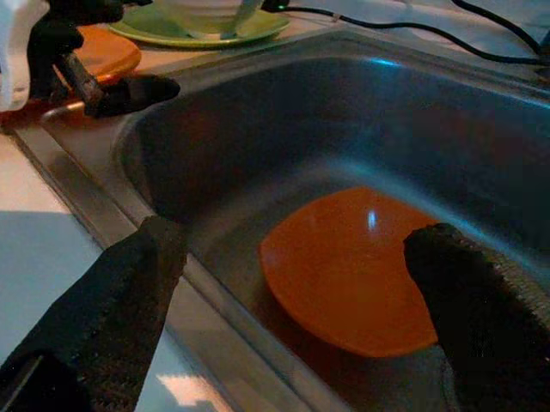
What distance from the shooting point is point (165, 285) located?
3.40 inches

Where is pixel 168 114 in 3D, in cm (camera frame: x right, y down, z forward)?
(-9.1, -7.4, 29.5)

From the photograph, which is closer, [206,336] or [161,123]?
[206,336]

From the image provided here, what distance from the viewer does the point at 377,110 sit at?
1.387 ft

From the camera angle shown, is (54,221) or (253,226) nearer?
(54,221)

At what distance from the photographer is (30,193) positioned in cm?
18.9

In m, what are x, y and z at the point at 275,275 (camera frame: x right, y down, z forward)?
(0.000, 0.069, 0.317)

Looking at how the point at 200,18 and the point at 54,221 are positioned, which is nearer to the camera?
the point at 54,221

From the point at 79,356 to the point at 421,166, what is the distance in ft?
1.41

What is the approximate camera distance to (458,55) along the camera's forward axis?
1.344ft

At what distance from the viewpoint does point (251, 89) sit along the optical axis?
0.36 metres

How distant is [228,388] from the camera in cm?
11.4

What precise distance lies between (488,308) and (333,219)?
0.30 metres

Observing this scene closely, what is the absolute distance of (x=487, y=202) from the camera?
1.253ft

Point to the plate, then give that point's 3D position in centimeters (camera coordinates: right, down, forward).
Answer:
(352, 270), at (8.1, 7.3, 36.0)

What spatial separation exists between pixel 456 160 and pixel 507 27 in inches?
5.82

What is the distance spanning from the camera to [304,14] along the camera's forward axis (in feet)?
1.73

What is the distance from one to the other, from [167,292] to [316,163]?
1.306 ft
